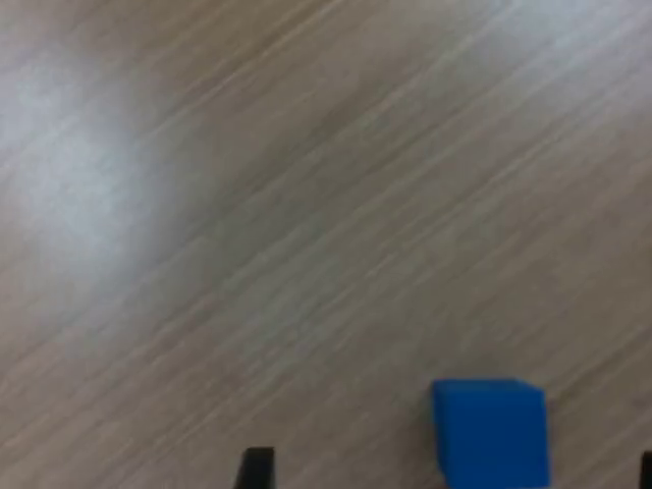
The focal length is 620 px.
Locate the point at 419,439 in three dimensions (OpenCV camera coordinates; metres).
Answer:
(0.028, 0.058, 0.189)

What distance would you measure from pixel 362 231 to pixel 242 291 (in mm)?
42

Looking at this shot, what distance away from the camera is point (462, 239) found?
19.6 centimetres

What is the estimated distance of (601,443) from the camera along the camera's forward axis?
0.19 m

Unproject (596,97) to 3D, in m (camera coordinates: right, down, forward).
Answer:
(0.087, -0.048, 0.201)

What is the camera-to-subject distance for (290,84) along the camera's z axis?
0.672ft

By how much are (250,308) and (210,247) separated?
0.077 ft

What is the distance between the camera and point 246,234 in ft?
0.65

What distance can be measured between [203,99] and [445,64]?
0.262 ft

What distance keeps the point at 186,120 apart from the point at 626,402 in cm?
16.2

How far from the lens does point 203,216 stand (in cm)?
20.0

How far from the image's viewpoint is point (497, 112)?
20.1 centimetres

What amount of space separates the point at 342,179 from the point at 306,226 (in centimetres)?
1.9

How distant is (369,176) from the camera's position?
200mm

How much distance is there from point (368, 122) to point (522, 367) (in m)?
0.09

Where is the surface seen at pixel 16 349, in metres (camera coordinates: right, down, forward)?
(-0.096, 0.032, 0.197)

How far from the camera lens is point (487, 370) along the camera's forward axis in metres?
0.19

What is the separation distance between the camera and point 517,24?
205 mm
